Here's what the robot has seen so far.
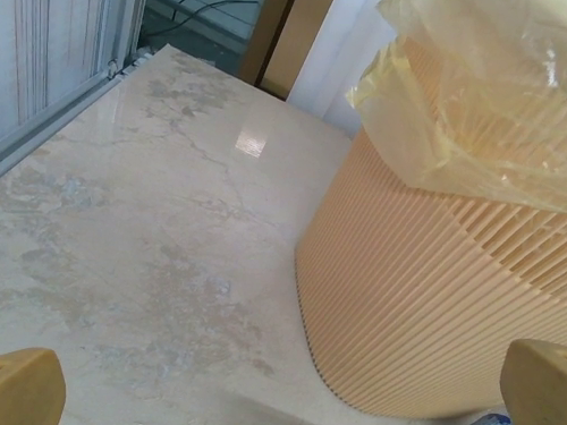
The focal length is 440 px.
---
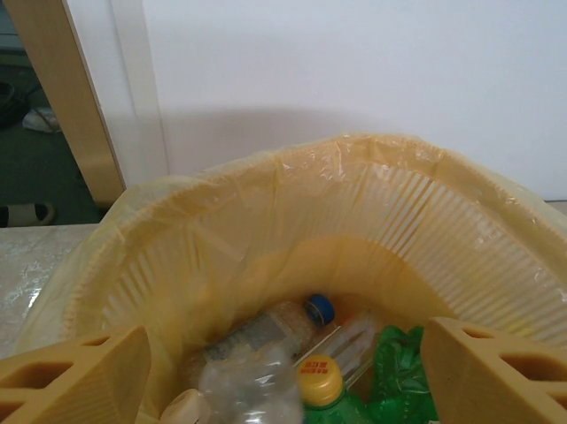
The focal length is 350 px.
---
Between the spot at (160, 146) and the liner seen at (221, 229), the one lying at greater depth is the spot at (160, 146).
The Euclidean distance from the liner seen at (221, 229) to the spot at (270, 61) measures 0.240 m.
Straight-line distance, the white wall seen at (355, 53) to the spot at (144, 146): 0.277 m.
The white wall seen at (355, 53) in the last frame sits 0.375 m from the camera.
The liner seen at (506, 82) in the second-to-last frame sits 0.187 m from the camera.
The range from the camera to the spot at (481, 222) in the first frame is 0.225 m.
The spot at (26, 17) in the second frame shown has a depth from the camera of 0.298 m.
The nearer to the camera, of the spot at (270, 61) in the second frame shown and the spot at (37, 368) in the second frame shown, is the spot at (37, 368) in the second frame shown.
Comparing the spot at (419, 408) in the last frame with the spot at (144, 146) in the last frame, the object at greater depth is the spot at (144, 146) in the last frame.
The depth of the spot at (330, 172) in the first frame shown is 0.578 m.
